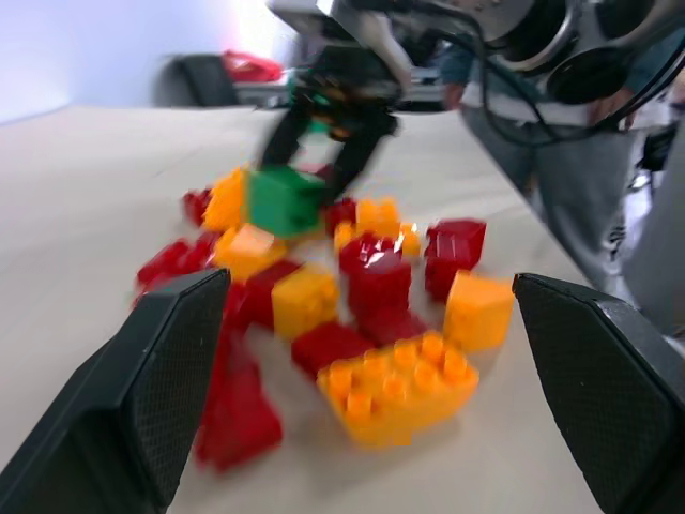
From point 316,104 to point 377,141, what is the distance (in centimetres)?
4.6

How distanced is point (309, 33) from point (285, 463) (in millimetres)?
218

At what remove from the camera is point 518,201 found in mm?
449

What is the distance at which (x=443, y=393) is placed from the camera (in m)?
0.174

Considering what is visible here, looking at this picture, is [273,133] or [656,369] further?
[273,133]

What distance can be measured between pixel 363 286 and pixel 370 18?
14.5 centimetres

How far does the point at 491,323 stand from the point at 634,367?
16.6 centimetres

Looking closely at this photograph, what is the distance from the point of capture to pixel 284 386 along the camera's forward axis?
0.689 ft

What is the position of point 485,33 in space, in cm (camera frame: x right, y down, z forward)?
(9.6, -15.2, 28.1)

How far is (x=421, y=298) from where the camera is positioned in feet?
0.922

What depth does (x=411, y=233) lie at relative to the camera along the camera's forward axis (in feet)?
1.049

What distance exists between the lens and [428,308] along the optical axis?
0.891 ft

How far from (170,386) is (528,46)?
33.0 centimetres

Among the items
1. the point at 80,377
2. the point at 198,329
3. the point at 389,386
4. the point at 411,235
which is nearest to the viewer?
the point at 80,377

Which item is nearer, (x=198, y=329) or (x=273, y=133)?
(x=198, y=329)

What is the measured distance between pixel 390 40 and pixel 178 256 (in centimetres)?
17.8

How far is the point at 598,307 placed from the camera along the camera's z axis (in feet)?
0.234

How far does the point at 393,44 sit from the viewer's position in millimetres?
239

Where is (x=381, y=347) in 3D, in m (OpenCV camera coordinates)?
(0.020, 0.044, 0.209)

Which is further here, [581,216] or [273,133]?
[581,216]

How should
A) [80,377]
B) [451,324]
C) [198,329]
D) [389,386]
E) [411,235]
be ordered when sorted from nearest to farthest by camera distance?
[80,377]
[198,329]
[389,386]
[451,324]
[411,235]

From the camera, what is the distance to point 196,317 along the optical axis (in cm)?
8.1

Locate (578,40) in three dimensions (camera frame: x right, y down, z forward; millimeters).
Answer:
(174, -161, 307)
